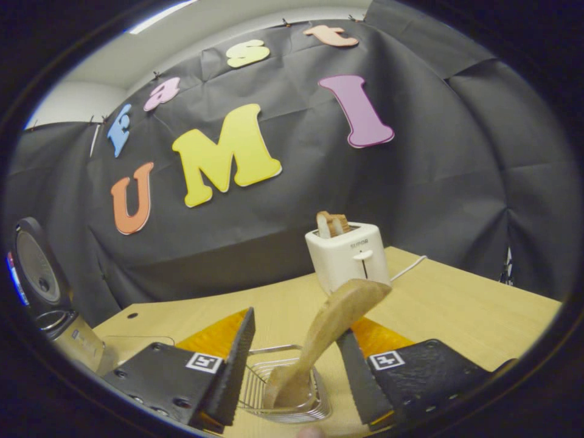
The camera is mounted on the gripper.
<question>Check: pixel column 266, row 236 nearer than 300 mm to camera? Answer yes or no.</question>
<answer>No</answer>
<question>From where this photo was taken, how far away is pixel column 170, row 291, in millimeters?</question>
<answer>668 mm</answer>
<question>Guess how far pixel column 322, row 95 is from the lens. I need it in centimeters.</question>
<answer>53.1 cm</answer>
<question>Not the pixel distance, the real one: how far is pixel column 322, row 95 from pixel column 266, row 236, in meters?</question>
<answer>0.553 m</answer>
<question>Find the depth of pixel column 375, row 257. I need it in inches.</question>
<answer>14.4 in</answer>
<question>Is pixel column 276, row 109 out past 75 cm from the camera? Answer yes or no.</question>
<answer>No</answer>
